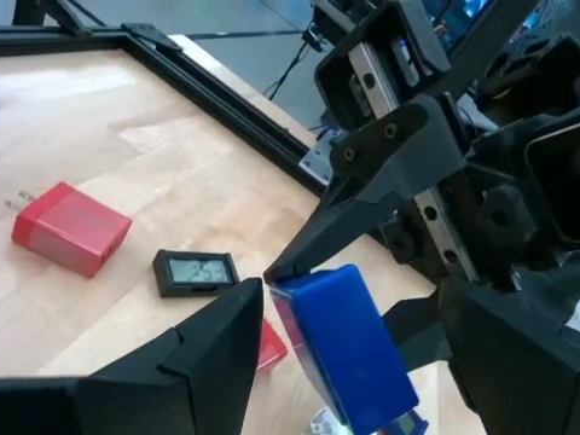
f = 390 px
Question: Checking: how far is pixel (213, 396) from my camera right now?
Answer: 7.0 centimeters.

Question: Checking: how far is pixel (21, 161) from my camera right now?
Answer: 31.5 centimeters.

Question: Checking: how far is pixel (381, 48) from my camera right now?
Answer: 15.9 centimeters.

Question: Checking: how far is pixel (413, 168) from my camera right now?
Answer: 13.6 centimeters.

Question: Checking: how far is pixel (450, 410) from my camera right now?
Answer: 36.6 centimeters.

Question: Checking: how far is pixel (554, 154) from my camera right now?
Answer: 13.4 centimeters.

